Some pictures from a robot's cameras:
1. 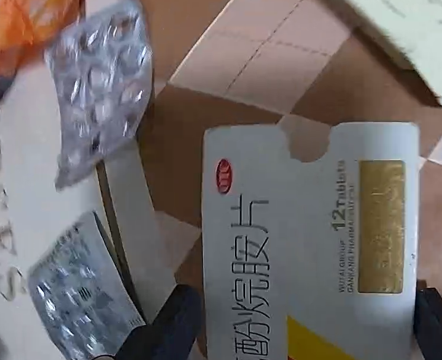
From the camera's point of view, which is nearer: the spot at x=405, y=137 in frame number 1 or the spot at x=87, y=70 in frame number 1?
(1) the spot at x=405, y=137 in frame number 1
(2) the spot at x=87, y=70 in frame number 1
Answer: (1)
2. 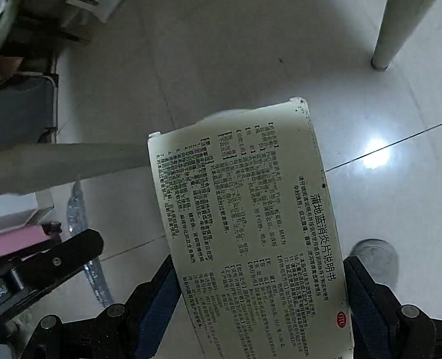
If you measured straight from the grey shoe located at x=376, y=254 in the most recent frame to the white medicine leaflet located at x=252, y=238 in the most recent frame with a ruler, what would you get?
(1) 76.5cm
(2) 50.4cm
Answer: (2)
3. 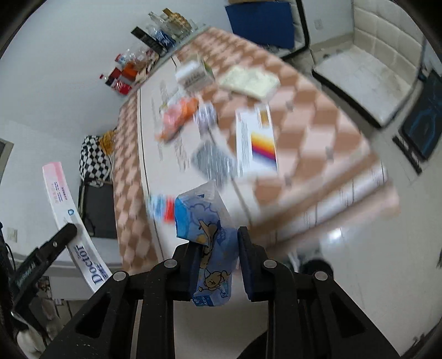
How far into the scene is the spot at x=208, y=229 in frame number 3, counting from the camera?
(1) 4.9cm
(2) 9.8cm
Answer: (2)
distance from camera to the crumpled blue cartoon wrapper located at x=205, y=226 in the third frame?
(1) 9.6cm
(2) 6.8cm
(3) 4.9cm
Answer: (1)
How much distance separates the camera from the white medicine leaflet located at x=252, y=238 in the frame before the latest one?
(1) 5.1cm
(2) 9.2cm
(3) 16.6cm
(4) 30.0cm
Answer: (2)
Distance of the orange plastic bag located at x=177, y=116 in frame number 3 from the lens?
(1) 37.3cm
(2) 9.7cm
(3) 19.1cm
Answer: (1)
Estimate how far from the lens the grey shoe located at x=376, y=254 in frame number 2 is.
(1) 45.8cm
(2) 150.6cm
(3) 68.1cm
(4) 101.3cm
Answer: (1)
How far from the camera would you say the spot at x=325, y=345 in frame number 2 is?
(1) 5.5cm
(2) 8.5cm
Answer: (2)
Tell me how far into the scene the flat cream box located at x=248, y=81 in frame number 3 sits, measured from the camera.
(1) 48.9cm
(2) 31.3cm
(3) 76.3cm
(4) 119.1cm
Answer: (2)
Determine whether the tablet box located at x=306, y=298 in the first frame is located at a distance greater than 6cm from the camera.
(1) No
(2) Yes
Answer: (2)
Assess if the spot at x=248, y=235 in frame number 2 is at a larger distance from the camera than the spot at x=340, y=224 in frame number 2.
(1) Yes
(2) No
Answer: (2)
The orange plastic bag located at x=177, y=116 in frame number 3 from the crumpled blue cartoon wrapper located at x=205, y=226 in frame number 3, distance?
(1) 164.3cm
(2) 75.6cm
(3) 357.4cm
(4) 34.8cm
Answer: (4)
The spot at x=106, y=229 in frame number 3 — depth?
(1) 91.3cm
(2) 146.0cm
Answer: (1)
